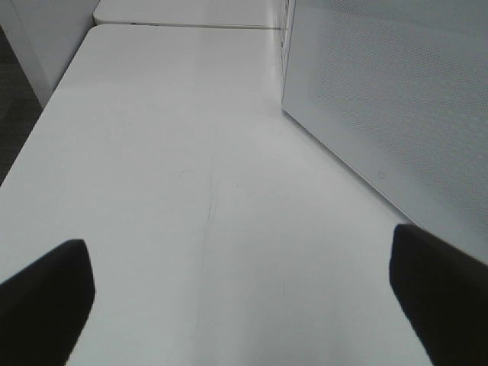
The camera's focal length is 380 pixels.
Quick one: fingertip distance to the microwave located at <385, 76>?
0.303 m
